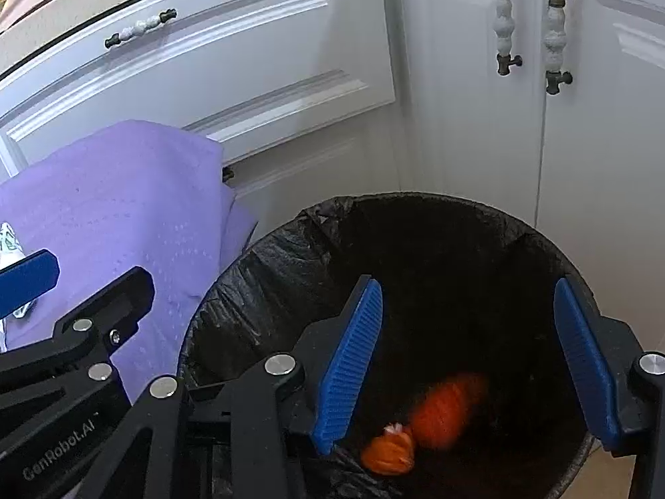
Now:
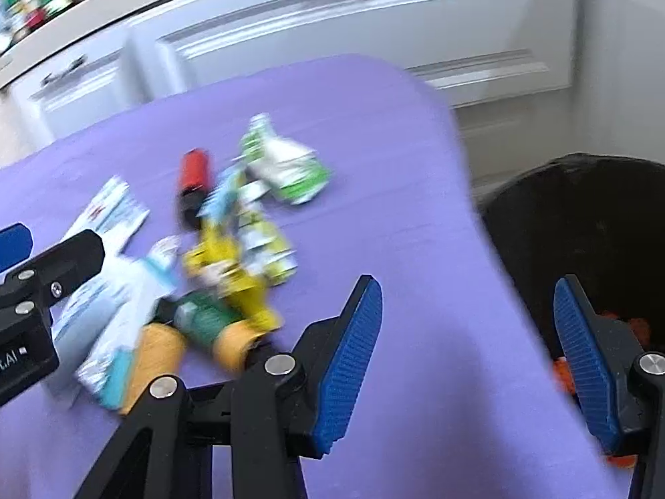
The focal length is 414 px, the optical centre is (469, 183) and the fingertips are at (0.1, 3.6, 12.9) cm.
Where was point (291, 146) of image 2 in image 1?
[17, 255]
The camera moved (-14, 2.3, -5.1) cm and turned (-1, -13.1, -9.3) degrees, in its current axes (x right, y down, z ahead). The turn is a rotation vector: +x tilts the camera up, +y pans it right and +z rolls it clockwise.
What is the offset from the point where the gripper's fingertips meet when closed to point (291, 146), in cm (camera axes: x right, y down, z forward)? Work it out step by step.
Match in image 1: (17, 255)
Lens distortion: too large to triangulate
Estimated depth ≈ 24.1 cm
Right of the camera ≈ -11.1 cm
Down from the camera ≈ -2.3 cm
Offset = (right, down, depth) − fingertips = (-11.1, -2.3, 24.1) − (0.1, 3.6, 12.9) = (-11.2, -5.9, 11.2) cm
Between the fingers? no
